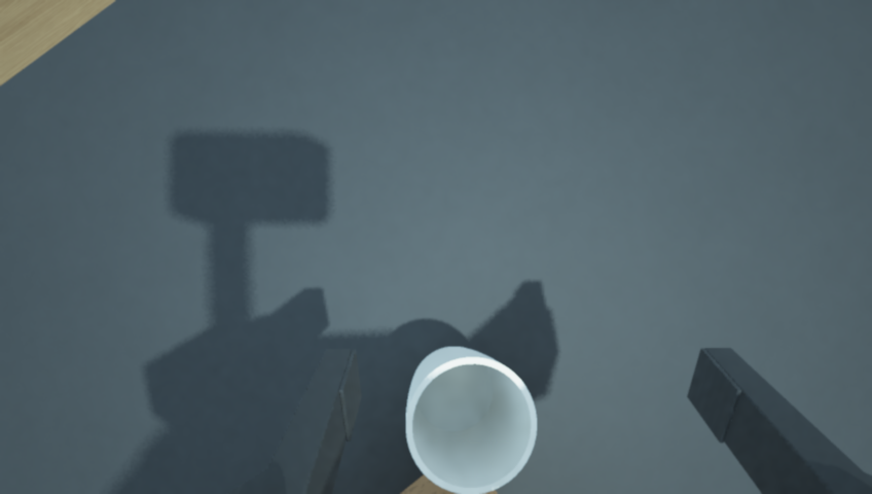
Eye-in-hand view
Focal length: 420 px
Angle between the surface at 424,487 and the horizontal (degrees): 90 deg
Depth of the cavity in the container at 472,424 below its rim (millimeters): 46 millimeters
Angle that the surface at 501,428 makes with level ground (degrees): 86 deg
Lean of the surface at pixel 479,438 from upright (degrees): 5 deg
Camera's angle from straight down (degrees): 7 deg
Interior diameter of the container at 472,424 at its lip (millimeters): 40 millimeters
